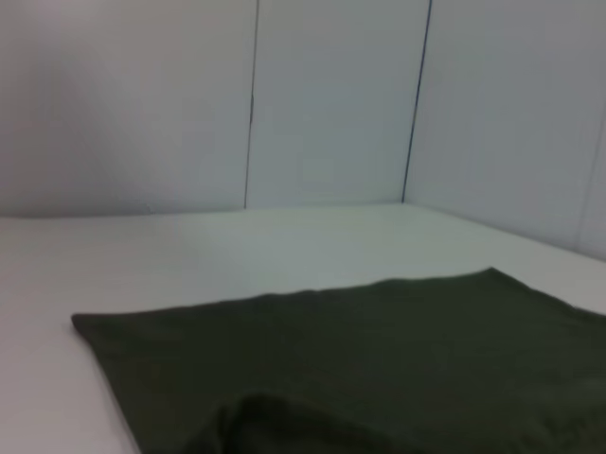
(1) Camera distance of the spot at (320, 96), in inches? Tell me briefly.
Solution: In camera coordinates, the spot at (320, 96) has a depth of 42.1 in.
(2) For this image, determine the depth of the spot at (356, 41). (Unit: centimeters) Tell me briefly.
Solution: The camera sees the spot at (356, 41) at a depth of 108.7 cm.
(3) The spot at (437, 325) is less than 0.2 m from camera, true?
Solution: No
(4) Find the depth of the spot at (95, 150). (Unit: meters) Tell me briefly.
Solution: The distance from the camera to the spot at (95, 150) is 0.868 m.
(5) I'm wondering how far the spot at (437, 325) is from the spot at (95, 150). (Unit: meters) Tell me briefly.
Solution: The distance separating the spot at (95, 150) and the spot at (437, 325) is roughly 0.572 m.
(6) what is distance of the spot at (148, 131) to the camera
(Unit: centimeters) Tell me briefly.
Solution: The estimated depth of the spot at (148, 131) from the camera is 90.5 cm.
